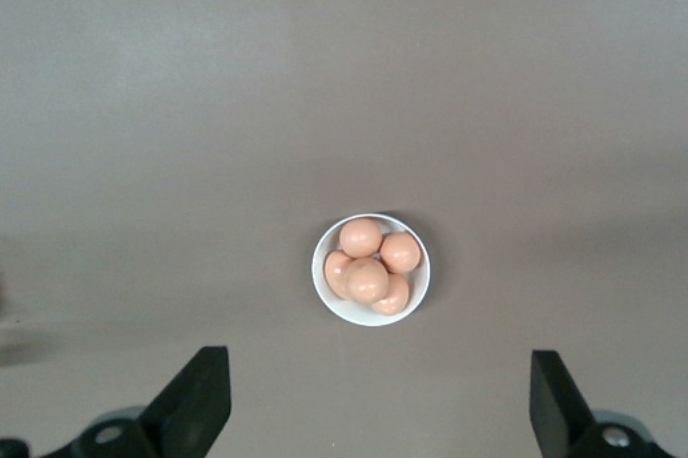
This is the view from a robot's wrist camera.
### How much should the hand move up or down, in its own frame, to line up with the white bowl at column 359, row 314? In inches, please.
Down 5.0 in.

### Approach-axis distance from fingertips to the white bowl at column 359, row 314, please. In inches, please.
13.9 in.

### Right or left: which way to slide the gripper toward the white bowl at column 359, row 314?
Left.

